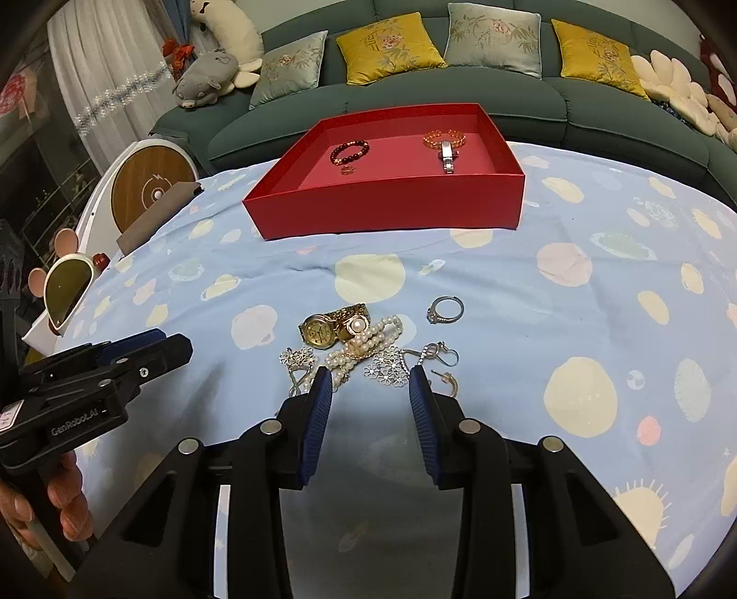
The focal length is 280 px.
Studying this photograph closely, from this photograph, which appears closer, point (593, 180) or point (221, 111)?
point (593, 180)

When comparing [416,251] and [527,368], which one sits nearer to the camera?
[527,368]

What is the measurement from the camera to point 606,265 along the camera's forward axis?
160mm

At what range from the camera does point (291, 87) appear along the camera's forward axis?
39.40 inches

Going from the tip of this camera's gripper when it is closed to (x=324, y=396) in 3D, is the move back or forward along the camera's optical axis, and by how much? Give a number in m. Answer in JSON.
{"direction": "back", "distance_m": 0.022}

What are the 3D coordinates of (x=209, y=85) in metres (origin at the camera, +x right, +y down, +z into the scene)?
(-0.717, -0.963, 0.848)

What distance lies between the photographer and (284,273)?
0.754 feet

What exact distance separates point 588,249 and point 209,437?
0.309 metres

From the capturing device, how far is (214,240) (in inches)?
12.04

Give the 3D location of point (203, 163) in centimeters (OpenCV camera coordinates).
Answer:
(-77.4, -63.5, 105.3)

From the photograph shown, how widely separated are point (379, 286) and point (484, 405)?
10.6 cm

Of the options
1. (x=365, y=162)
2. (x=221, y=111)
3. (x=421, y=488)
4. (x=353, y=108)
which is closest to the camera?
(x=421, y=488)

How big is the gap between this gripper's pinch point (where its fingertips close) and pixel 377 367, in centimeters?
3.1

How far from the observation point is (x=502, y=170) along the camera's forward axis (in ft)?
0.758

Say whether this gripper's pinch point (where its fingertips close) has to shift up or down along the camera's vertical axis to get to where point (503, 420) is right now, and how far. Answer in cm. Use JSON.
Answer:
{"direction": "down", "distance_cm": 2.5}

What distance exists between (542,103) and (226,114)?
1.341 metres

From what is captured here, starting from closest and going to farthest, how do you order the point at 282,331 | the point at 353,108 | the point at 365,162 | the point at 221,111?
the point at 282,331 < the point at 365,162 < the point at 353,108 < the point at 221,111

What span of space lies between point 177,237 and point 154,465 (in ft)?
1.078

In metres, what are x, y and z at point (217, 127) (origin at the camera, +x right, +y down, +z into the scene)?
(-0.715, -0.806, 1.016)

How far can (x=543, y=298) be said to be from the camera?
0.524 feet

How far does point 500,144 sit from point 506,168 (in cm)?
3.1

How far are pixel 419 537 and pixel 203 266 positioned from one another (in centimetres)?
30.9

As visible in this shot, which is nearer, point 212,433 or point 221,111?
point 212,433

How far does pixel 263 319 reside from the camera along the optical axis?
0.203 m

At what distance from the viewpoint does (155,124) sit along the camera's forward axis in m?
0.911

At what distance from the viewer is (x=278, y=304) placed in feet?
0.686

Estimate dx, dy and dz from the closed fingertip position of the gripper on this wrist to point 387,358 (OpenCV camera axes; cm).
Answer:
(0.9, -0.2, 3.2)
